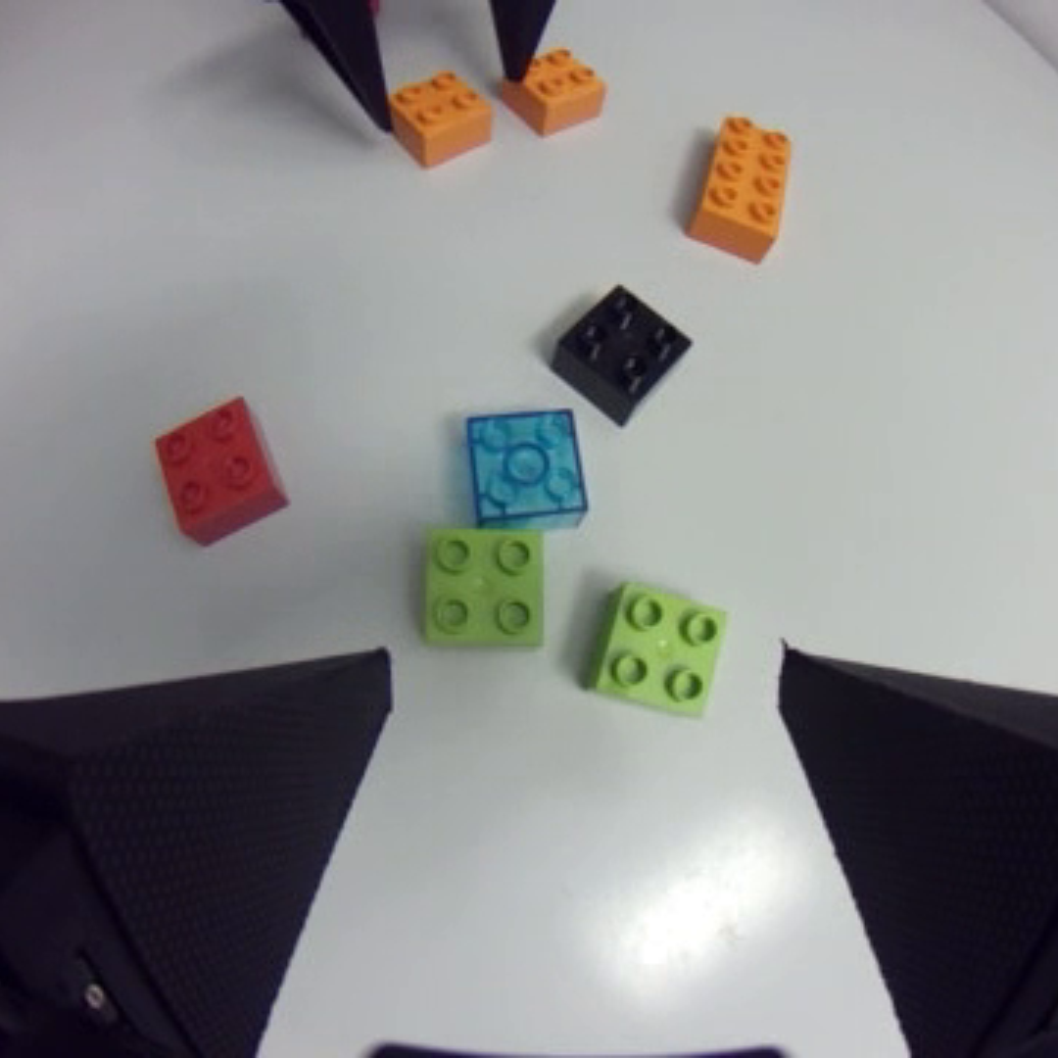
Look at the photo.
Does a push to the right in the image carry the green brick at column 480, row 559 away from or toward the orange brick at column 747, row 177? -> toward
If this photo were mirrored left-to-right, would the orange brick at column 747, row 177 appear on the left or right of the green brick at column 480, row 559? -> left
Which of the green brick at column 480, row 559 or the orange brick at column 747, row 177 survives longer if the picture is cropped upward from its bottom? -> the orange brick
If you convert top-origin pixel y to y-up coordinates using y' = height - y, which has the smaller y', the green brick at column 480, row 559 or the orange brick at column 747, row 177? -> the green brick
